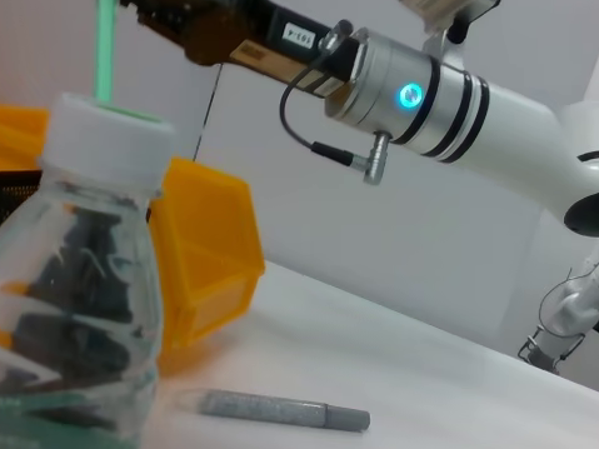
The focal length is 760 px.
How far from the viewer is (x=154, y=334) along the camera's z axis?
0.207 metres

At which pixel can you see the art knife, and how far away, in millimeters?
[273, 409], 471 millimeters

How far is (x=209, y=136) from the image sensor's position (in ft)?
3.042

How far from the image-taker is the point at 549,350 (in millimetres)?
2041

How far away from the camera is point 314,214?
0.894 metres

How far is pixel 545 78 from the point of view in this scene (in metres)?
0.800

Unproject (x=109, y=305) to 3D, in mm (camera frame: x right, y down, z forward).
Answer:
(-48, 20, 192)

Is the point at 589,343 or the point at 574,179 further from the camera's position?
the point at 589,343

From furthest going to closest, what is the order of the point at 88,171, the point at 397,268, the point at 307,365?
the point at 397,268
the point at 307,365
the point at 88,171

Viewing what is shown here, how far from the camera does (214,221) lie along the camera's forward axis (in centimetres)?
58.8

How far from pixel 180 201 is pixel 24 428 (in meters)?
0.416

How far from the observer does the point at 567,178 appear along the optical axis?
51.4 centimetres

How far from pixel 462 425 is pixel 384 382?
2.71 inches

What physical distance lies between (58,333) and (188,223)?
0.411 meters

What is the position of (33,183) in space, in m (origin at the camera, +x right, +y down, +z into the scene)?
(-0.153, -0.024, 0.440)

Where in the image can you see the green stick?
(104,41)

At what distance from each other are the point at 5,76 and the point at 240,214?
0.695 feet

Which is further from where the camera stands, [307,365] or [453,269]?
[453,269]

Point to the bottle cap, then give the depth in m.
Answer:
(104,135), 0.183 m

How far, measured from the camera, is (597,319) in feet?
6.411
